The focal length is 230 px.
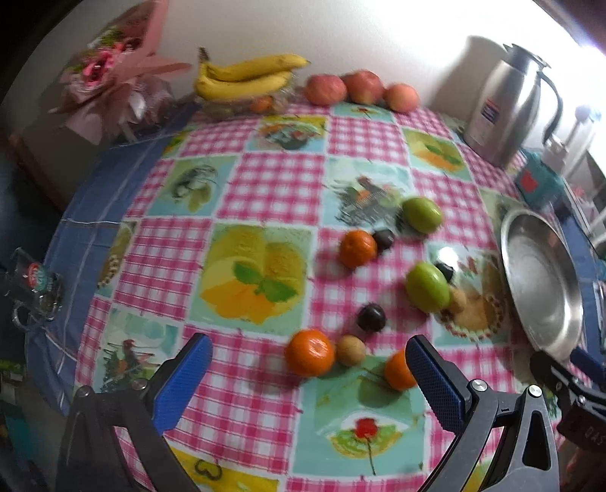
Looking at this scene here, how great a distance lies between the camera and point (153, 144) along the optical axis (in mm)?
354

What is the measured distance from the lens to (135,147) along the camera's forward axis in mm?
363

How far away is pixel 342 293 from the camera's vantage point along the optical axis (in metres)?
0.223

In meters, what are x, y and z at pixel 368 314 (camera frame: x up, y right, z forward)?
(-0.040, 0.052, 0.189)

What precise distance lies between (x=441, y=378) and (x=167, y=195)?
0.363 metres

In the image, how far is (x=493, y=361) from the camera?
18.1 cm

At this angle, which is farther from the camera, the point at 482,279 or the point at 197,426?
the point at 482,279

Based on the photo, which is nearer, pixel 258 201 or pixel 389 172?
pixel 258 201

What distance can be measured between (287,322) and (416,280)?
0.410 feet

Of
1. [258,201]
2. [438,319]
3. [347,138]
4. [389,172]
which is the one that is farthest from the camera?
[347,138]

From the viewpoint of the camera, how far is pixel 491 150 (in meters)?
0.303

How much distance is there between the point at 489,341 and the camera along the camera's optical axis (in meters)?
0.193

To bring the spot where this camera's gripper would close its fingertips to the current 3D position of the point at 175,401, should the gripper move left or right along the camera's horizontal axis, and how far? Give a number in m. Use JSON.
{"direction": "left", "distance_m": 0.049}

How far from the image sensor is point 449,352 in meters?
0.192

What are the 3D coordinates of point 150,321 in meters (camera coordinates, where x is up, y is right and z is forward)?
(-0.060, -0.173, 0.209)

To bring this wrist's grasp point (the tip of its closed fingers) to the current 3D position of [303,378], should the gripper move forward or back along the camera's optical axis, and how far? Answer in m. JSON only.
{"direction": "forward", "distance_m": 0.058}

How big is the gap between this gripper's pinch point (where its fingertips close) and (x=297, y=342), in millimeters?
50

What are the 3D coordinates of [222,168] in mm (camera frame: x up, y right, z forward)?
(142, -123, 301)

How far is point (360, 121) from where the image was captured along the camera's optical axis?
348mm

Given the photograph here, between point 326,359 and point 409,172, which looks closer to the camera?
point 326,359

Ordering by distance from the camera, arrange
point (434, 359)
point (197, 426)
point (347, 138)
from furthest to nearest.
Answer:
point (347, 138) > point (197, 426) > point (434, 359)

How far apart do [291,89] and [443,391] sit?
1.478 ft

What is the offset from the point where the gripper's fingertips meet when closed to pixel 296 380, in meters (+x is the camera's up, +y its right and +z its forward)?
(-0.066, -0.009, 0.056)

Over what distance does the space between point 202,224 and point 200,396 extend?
0.635ft

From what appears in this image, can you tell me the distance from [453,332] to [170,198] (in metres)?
0.393

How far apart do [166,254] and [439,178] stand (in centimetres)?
39.0

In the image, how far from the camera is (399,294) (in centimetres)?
22.1
